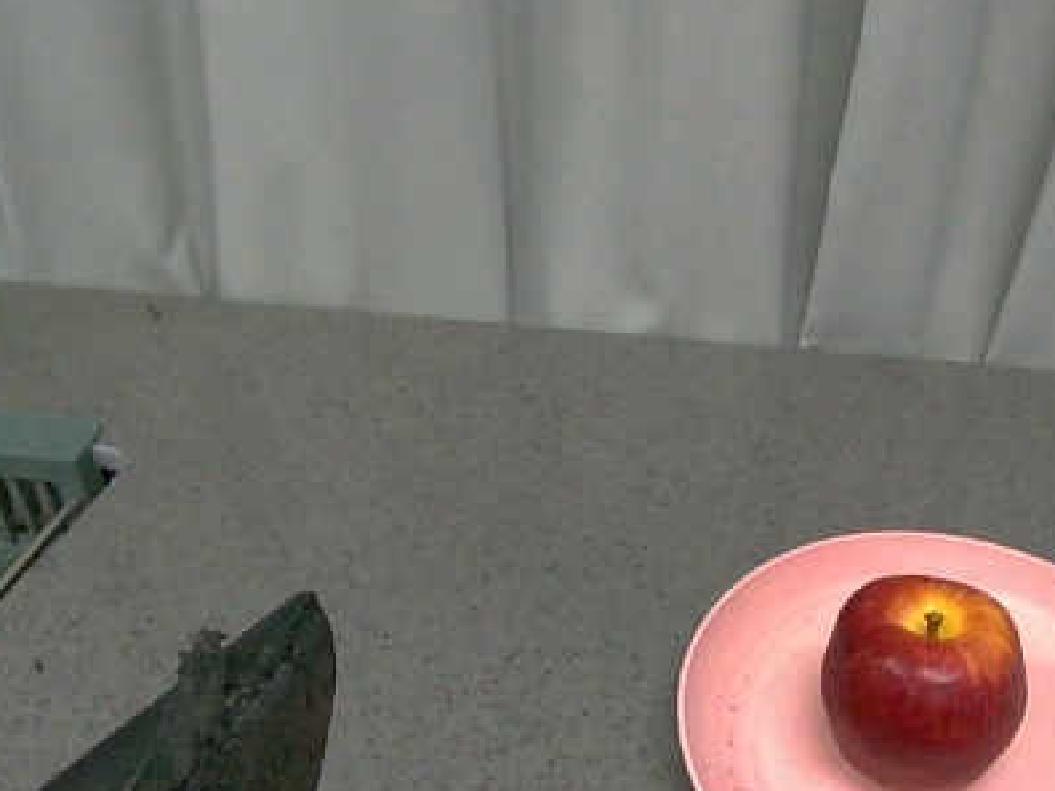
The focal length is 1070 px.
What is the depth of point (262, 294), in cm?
76.4
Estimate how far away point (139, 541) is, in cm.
54.0
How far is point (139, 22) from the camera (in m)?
0.673
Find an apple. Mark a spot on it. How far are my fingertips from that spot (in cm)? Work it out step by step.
Where the fingertips would meet: pixel (774, 627), depth ~ 10.2 cm
Apple: pixel (925, 691), depth ~ 37.5 cm
Ahead = object depth - fingertip depth = 37.5 - 10.2 = 27.3 cm
Right of the fingertips ~ 8.1 cm
Down from the fingertips ~ 7.3 cm
Straight-line distance = sqrt(ahead**2 + right**2 + down**2) = sqrt(27.3**2 + 8.1**2 + 7.3**2) = 29.4 cm
